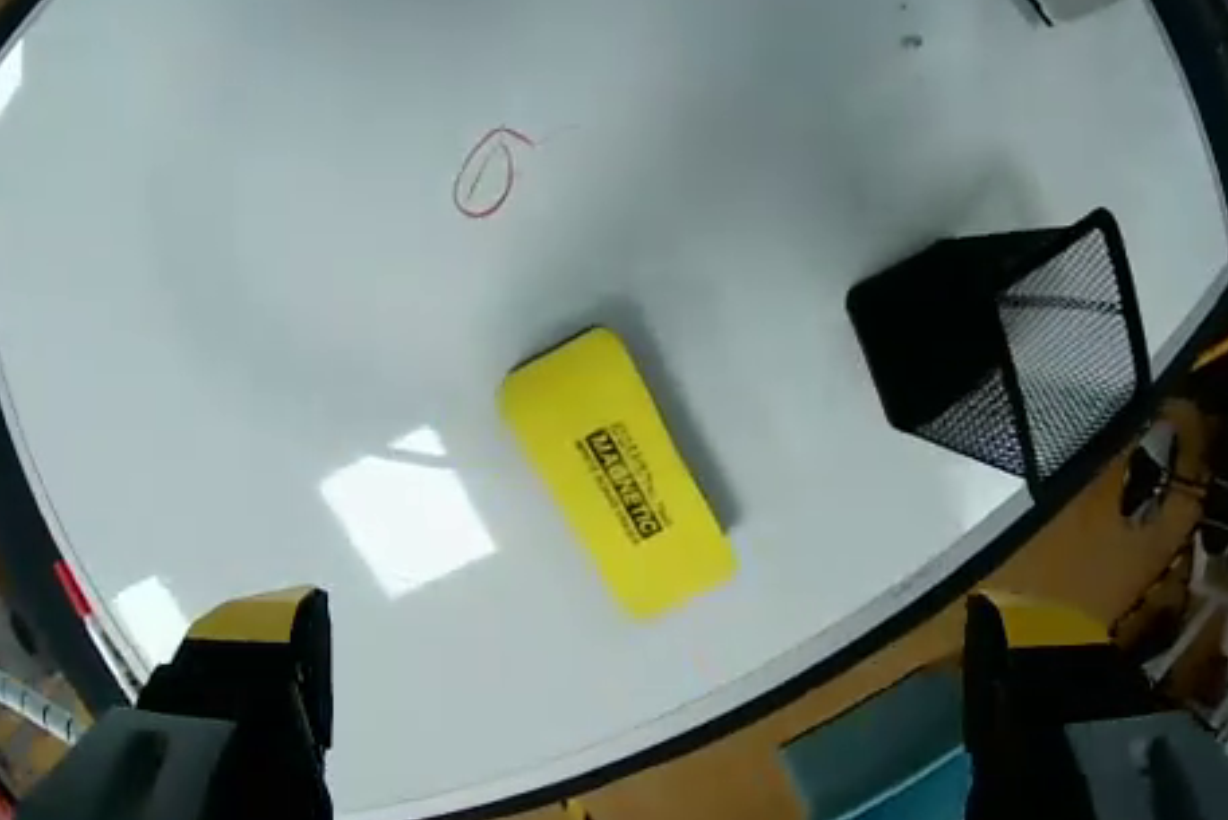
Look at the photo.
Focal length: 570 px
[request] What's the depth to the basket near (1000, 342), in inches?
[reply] Around 6 inches.
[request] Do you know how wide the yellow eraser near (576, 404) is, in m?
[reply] Around 0.05 metres.
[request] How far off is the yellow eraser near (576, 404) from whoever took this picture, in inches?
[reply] Around 8 inches.
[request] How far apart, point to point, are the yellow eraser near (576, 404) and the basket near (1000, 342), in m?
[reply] Around 0.14 metres.
